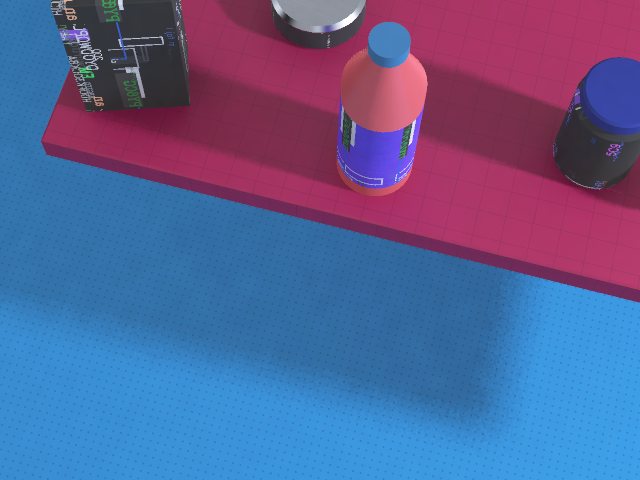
Which object lies further away from the lens, the spot at x=136, y=206 or the jar at x=601, y=126?
spot at x=136, y=206
quick q: the spot at x=110, y=36 farther from cam than the spot at x=610, y=16? (yes/no)
no
Estimate depth: the spot at x=445, y=479. (Unit: mm) Roughly is fine. Leave out the unit.
1563
How far away from the viewer does the bottle at x=380, y=112 sit? (Unit: mm) Roughly is fine. Leave out the unit.
872
